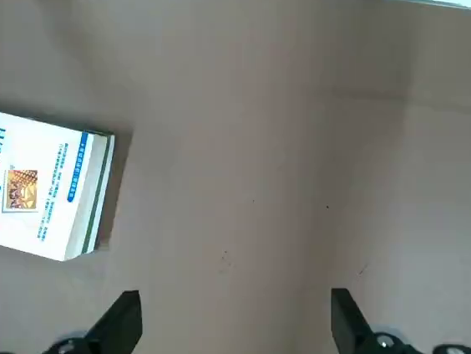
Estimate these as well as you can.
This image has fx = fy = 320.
Please find the distance between the book located at <48, 170> and the gripper's fingertips. Report lengths in inches.
Answer:
~15 inches
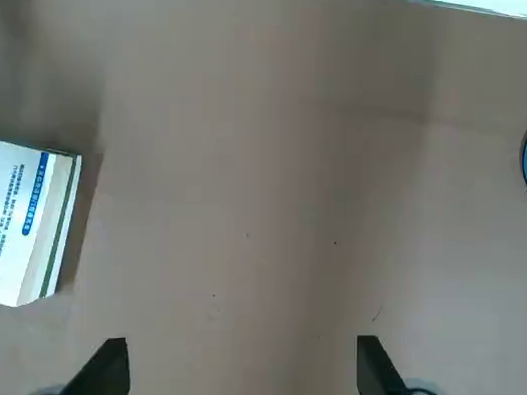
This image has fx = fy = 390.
Please find the distance between the book located at <6, 236> and the gripper's fingertips. Report lengths in inches.
Answer:
~15 inches
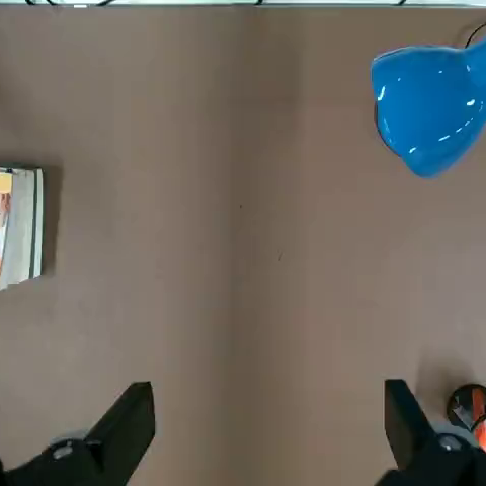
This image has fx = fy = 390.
Please find the distance between the blue desk lamp located at <437, 93> and the gripper's fingertips. Report lengths in inches.
Answer:
~10 inches
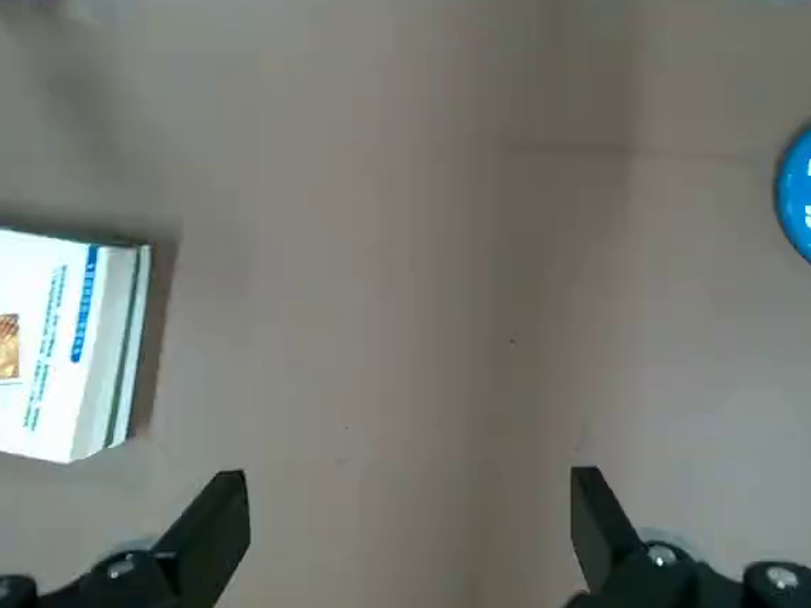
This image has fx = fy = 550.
Please find the distance between the book located at <65, 298> and the gripper's fingertips. Report lengths in inches.
Answer:
~15 inches
